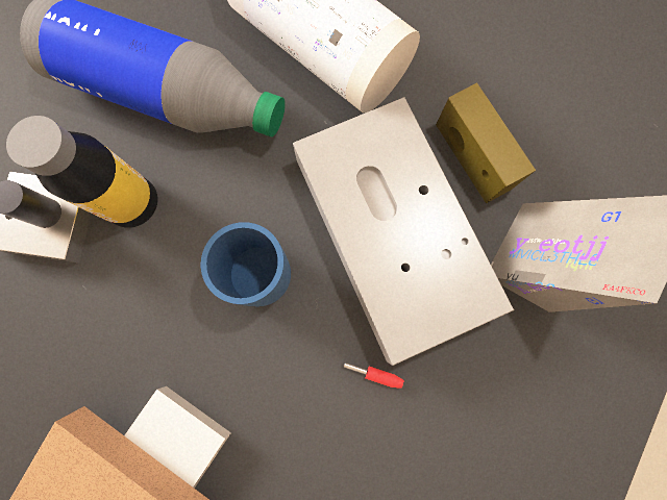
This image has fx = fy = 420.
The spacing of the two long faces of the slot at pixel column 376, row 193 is 0.019 m.
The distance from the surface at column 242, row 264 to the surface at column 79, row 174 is 0.124 m.
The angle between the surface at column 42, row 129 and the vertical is 90°.
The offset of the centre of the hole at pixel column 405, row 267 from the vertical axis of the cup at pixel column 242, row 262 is 0.107 m.
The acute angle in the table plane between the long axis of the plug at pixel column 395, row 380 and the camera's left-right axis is 18°.
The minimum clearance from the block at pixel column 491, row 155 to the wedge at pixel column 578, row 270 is 0.014 m.
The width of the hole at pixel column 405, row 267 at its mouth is 0.006 m.
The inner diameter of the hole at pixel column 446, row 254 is 0.007 m.
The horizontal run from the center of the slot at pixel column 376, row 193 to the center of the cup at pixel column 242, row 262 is 0.104 m.
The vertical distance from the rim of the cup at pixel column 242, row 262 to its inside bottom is 0.058 m.
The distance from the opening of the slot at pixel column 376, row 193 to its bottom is 0.006 m.
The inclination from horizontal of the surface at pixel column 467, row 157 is 90°.
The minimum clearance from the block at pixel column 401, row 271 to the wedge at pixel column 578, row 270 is 0.005 m.
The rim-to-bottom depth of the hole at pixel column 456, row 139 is 0.004 m.
